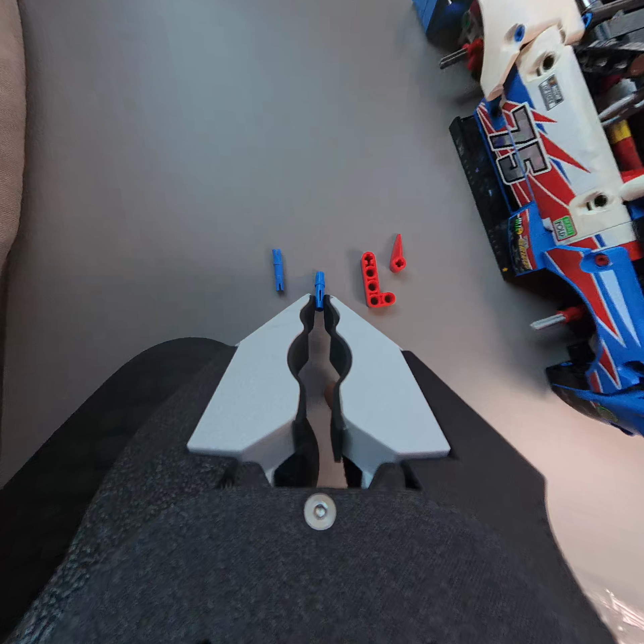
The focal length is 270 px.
The estimated depth of the blue pin at (319,287) from the camera is 15.0 cm.
A string stretched from the red L-shaped beam at (374,280) to the blue pin at (319,287) would measure 3.1 cm.
In camera coordinates, the red L-shaped beam at (374,280) has a depth of 15.2 cm.
Relative to the camera, the spot at pixel (66,264) sits at a depth of 15.7 cm.
Straight-line distance, the spot at pixel (592,354) to the spot at pixel (440,248): 9.9 cm.
From the viewpoint of this photo, the spot at pixel (468,78) is 16.2 cm away.
Along the camera's viewing axis, the spot at pixel (238,97) is 16.1 cm out.
